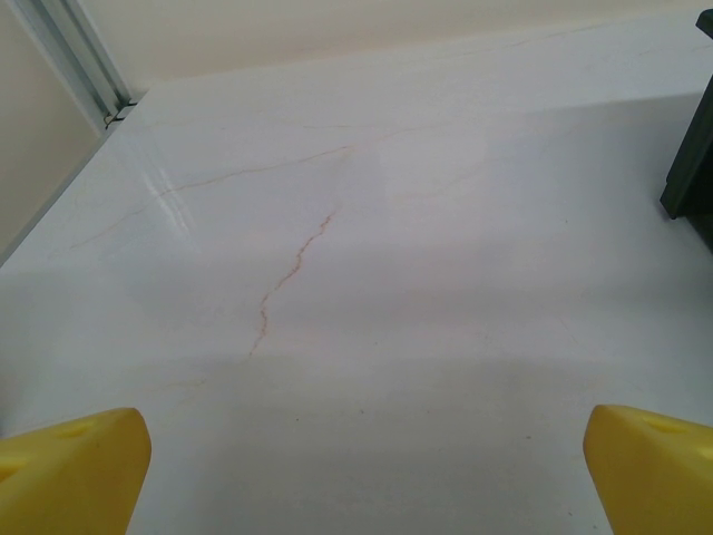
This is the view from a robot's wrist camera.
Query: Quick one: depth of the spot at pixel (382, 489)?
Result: roughly 14.8 cm
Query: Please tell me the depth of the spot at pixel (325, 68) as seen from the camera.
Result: roughly 38.2 cm
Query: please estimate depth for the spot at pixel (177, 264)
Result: roughly 24.1 cm
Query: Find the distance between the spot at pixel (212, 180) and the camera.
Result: roughly 29.3 cm
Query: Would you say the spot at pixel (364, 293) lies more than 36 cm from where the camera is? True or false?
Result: false
